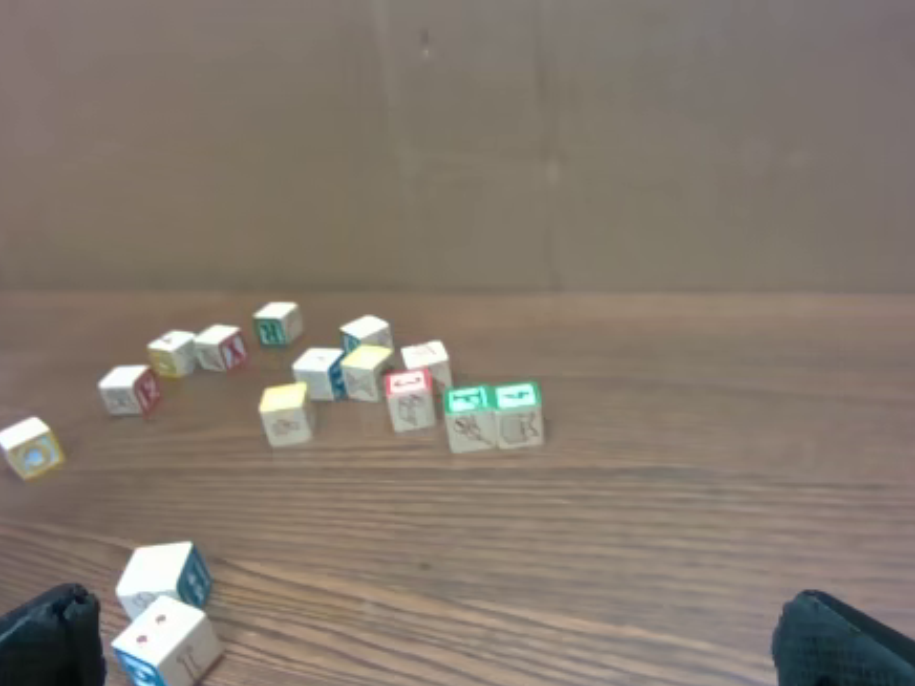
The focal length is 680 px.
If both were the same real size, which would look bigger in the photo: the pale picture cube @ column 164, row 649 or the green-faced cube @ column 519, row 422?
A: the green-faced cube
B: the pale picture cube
B: the pale picture cube
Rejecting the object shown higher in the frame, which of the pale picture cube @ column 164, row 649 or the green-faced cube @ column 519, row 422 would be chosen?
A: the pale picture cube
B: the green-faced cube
A: the pale picture cube
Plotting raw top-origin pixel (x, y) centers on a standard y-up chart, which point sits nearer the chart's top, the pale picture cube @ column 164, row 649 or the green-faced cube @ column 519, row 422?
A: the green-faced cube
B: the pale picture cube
B: the pale picture cube
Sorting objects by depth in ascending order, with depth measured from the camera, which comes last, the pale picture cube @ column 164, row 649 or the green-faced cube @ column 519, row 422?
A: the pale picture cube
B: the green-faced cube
B: the green-faced cube
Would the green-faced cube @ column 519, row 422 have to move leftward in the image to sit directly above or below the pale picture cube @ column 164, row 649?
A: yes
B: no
A: yes
